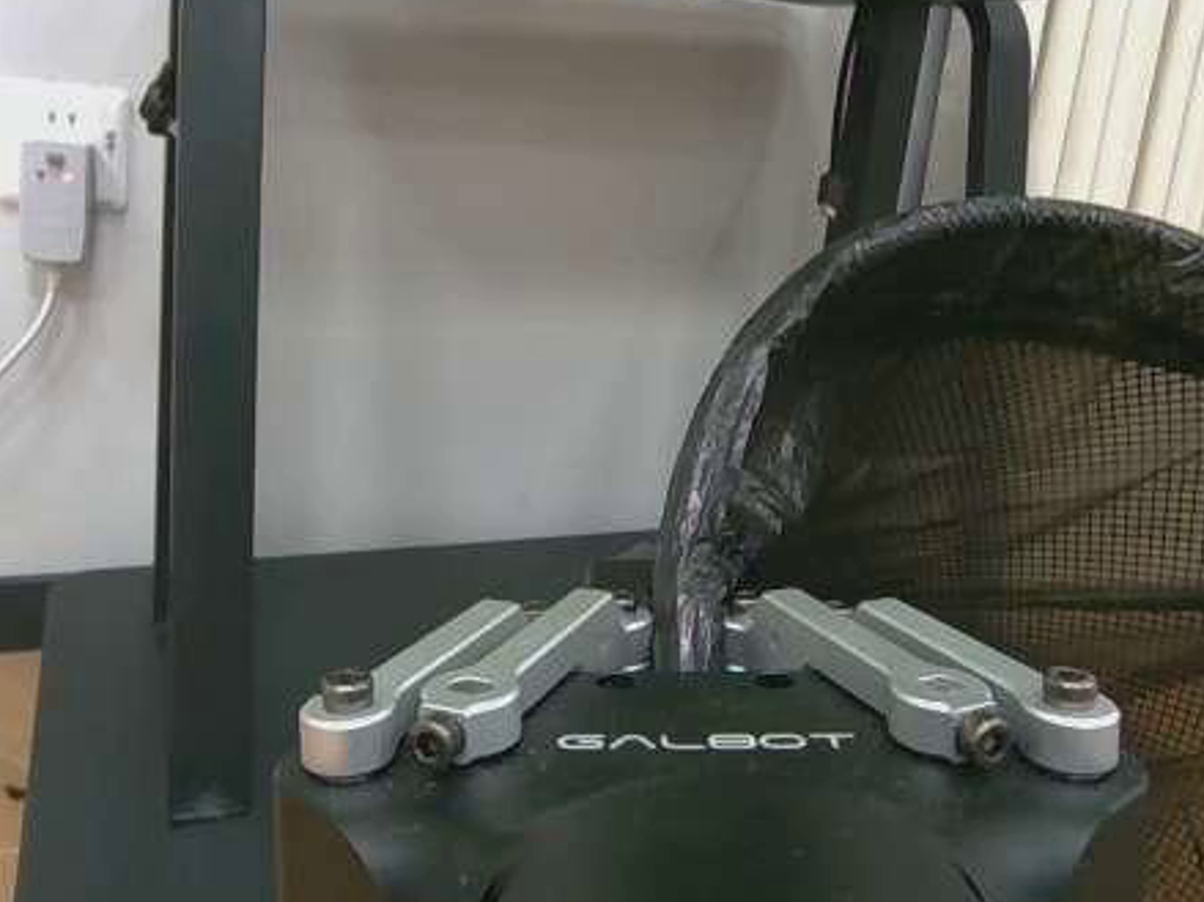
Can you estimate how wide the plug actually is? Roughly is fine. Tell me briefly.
That'd be about 5 cm.

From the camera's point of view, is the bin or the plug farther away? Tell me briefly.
The plug is further.

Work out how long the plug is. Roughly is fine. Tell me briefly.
It comes to about 8 cm.

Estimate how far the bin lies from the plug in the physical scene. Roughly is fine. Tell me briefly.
Somewhere around 68 cm.

